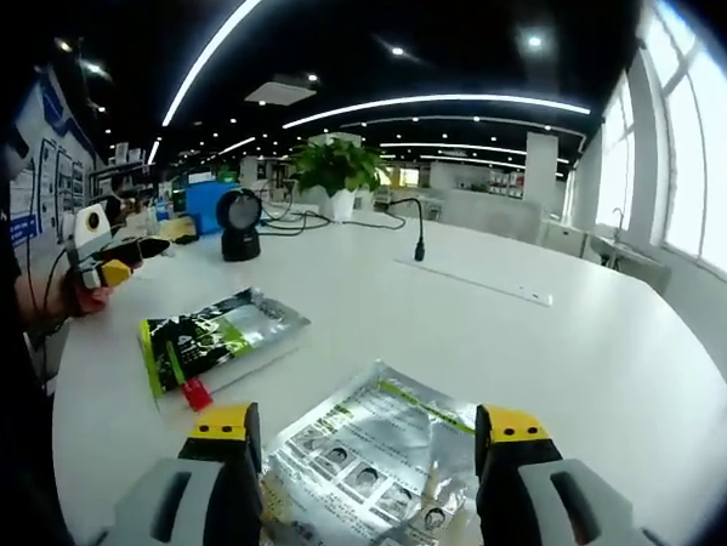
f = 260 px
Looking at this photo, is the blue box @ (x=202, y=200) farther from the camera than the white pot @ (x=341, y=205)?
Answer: Nope.
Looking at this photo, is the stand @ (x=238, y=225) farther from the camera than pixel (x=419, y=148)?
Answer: Nope.
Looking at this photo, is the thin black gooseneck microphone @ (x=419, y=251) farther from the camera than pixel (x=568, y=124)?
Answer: Nope.
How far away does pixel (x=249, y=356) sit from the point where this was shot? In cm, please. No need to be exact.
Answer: 19 cm.
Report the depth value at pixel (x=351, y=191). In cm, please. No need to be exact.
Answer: 84 cm.
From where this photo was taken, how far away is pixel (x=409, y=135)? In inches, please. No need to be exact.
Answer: 197 in.
